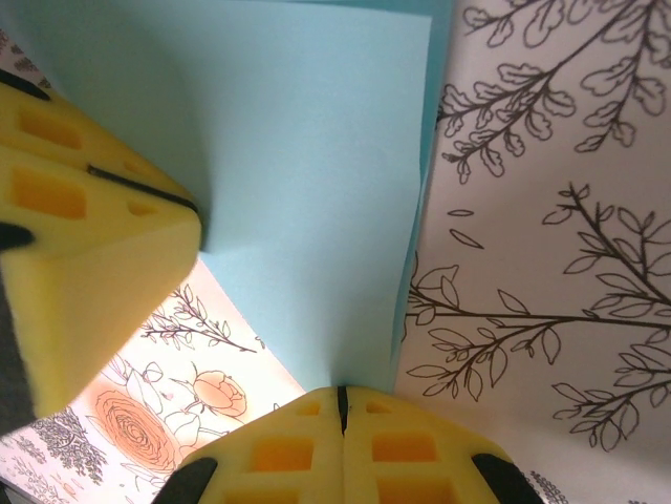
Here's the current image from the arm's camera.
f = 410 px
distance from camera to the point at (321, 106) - 0.06 m
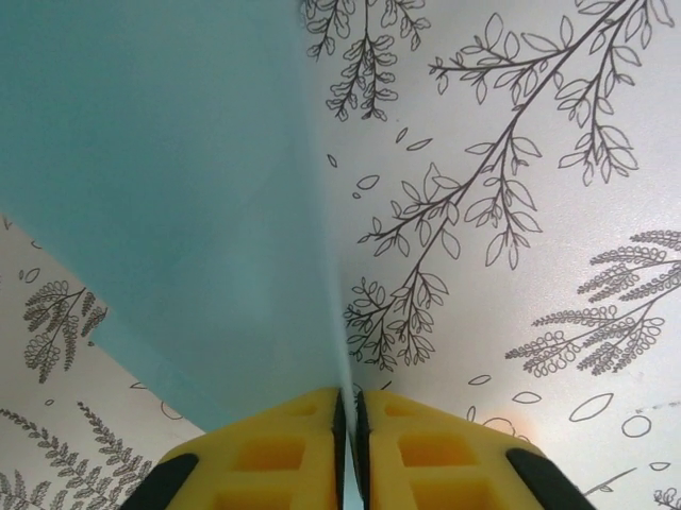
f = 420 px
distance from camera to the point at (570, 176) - 0.09 m
